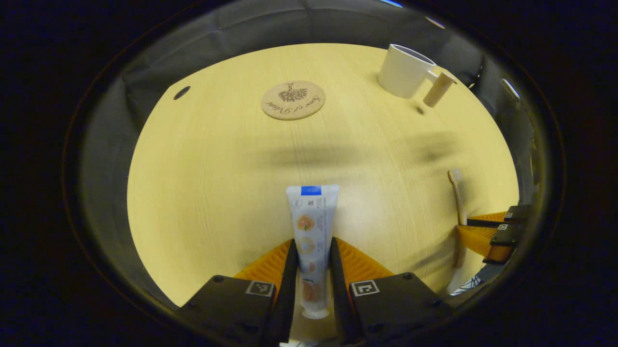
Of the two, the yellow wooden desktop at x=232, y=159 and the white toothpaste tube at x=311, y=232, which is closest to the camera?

The white toothpaste tube.

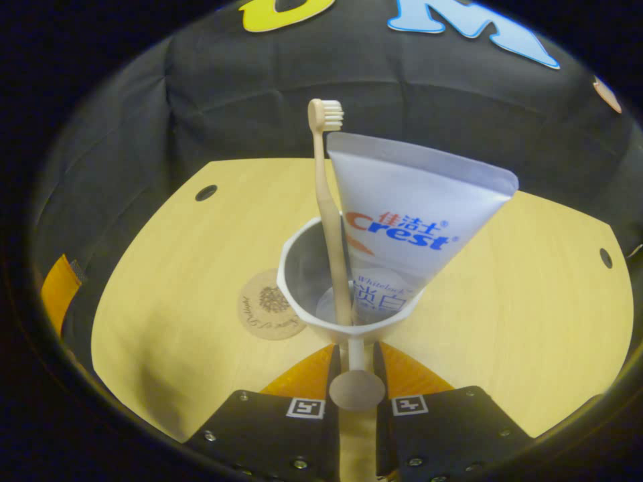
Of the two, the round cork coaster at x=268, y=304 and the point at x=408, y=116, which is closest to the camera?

The round cork coaster at x=268, y=304.

